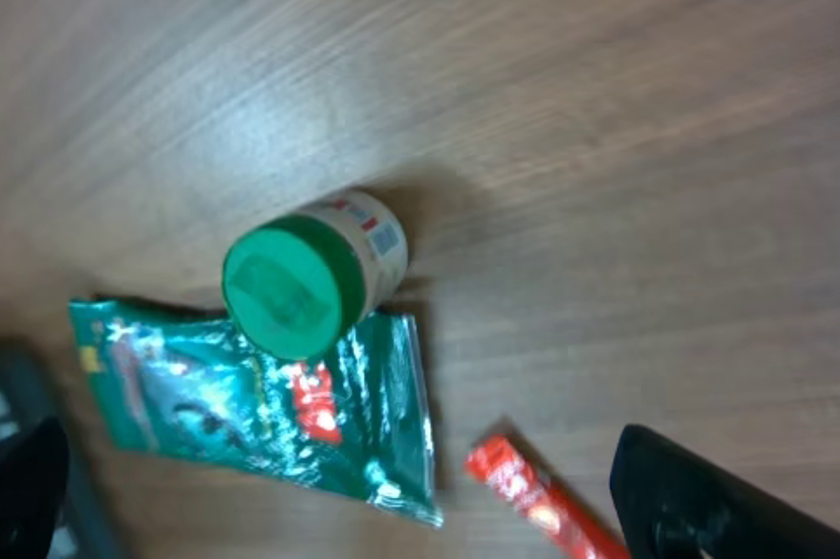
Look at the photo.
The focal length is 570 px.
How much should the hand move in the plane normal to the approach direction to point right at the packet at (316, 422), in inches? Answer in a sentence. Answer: Move the gripper 0.7 inches to the left and 7.4 inches down.
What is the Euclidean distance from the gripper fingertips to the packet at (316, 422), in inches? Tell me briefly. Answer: About 11.2 inches.
